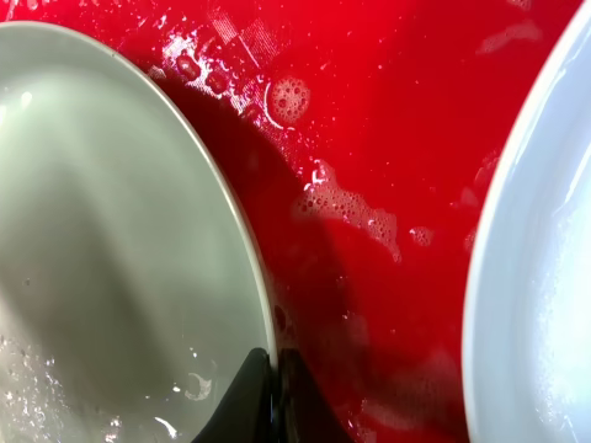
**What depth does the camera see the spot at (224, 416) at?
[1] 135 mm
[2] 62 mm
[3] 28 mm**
2

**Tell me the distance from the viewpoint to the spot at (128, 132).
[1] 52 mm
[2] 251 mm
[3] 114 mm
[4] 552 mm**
3

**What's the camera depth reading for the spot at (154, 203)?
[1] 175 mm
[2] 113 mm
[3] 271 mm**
2

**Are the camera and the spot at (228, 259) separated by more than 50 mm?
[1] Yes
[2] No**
1

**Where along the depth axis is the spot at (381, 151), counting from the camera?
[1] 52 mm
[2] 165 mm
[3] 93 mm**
3

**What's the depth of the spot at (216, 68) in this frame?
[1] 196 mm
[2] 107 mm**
2

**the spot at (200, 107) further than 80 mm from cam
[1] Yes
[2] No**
1

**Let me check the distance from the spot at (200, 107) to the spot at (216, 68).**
11 mm

